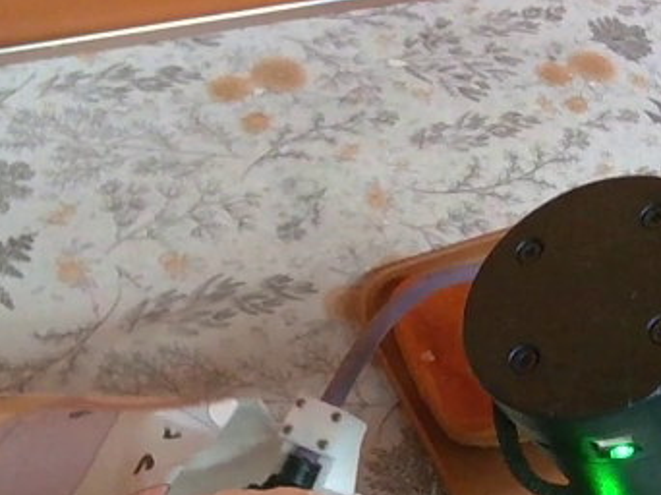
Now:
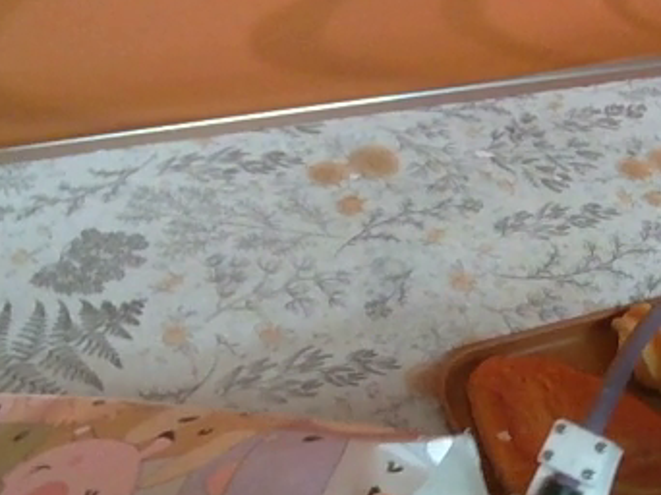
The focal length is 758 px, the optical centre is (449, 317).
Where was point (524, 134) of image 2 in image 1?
[439, 40]
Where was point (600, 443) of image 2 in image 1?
moved
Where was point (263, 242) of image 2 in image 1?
[163, 166]
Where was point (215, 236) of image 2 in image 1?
[109, 161]
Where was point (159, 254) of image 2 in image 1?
[47, 183]
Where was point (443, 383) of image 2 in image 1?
[364, 305]
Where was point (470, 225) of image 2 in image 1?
[385, 139]
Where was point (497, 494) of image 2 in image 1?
[424, 415]
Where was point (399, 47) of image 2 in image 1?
out of view
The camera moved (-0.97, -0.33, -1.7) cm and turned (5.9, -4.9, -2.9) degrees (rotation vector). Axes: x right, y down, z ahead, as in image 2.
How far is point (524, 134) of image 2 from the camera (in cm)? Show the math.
In image 1: (439, 40)
Lens distortion: small
With the camera's turn undone = (439, 40) rotated by (-5.9, 4.9, 2.9) degrees = (515, 126)
Parallax in x = 515 - 524 = -9 px, too small to triangulate
Depth ≈ 65.1 cm
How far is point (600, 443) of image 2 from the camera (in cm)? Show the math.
In image 1: it moved, so can't triangulate
Depth ≈ 23.2 cm
